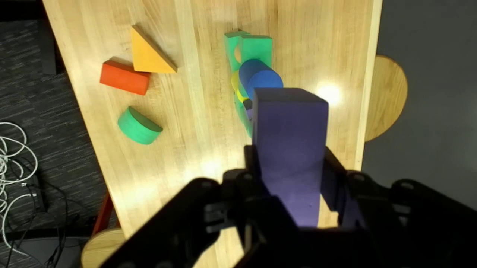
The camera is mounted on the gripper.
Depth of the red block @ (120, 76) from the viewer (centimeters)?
47.1
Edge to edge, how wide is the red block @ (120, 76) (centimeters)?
4.4
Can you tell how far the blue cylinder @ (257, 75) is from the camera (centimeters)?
27.5
